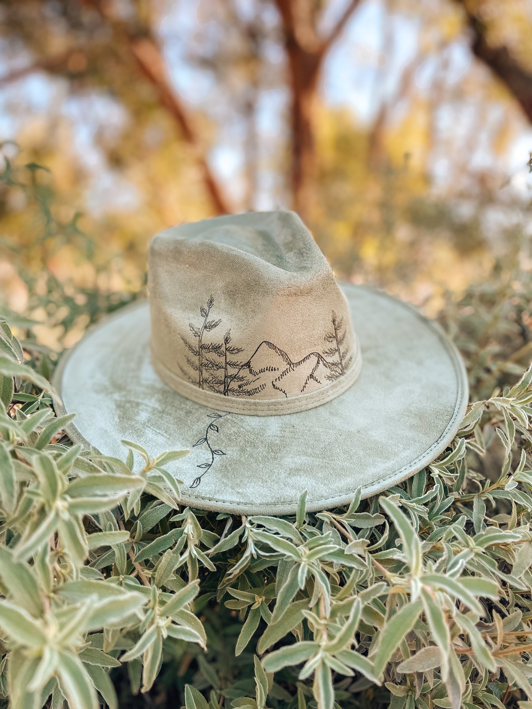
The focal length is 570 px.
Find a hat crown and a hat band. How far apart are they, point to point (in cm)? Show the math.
Hat crown: at (248, 315), depth ≈ 49.4 cm
Hat band: at (260, 403), depth ≈ 51.0 cm
Gap across the image ≈ 7.8 cm
Depth gap = 51.0 - 49.4 = 1.6 cm
Total distance = √(gap across the image² + depth gap²) = √(7.8² + 1.6²) = 8.0 cm
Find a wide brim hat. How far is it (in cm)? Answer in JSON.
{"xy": [252, 399], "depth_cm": 51.3}
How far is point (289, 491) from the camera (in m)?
0.460
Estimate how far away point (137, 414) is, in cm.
52.9
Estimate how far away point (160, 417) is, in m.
0.524
